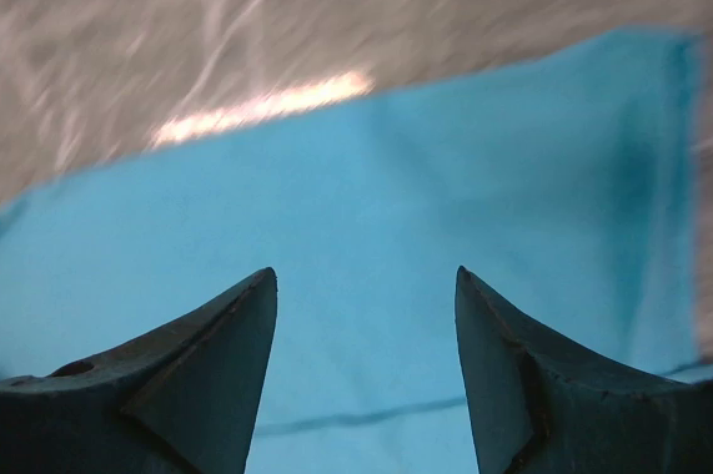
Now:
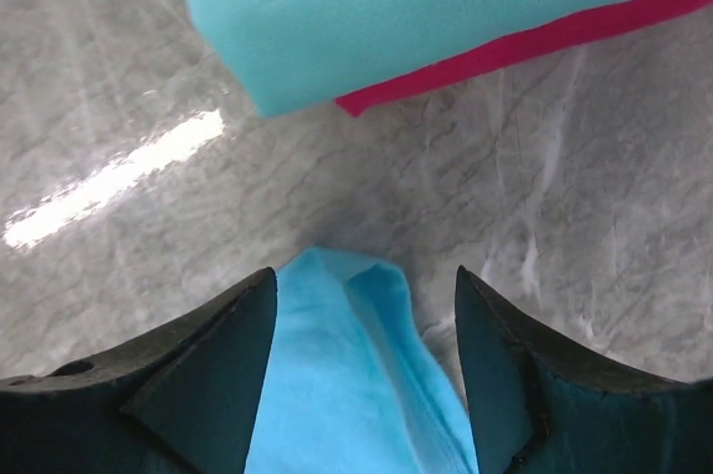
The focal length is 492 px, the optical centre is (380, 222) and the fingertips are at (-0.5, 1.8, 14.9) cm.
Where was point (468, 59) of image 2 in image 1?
out of view
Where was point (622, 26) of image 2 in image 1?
out of view
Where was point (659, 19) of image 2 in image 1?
out of view
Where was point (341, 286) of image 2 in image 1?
[650, 74]
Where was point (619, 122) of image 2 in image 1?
out of view
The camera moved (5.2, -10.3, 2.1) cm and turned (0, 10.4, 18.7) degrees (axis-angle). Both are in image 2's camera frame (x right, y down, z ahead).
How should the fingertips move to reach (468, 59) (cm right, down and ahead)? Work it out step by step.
In image 1: out of view, so can't triangulate
Estimated depth ≈ 13.2 cm
Right of the camera = (x − centre x) × depth / focal length = (468 − 380) × 13.2 / 492 = 2.4 cm
Down from the camera = (y − centre y) × depth / focal length = (59 − 222) × 13.2 / 492 = -4.4 cm
Offset = (right, down, depth) − fingertips = (2.4, -4.4, 13.2) − (-0.5, 1.8, 14.9) = (2.9, -6.2, -1.7) cm
Would the fingertips close on that exact spot? no
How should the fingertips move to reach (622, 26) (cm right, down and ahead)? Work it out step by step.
In image 1: out of view, so can't triangulate
Estimated depth ≈ 13.3 cm
Right of the camera = (x − centre x) × depth / focal length = (622 − 380) × 13.3 / 492 = 6.5 cm
Down from the camera = (y − centre y) × depth / focal length = (26 − 222) × 13.3 / 492 = -5.3 cm
Offset = (right, down, depth) − fingertips = (6.5, -5.3, 13.3) − (-0.5, 1.8, 14.9) = (7.0, -7.1, -1.6) cm
Would the fingertips close on that exact spot? no
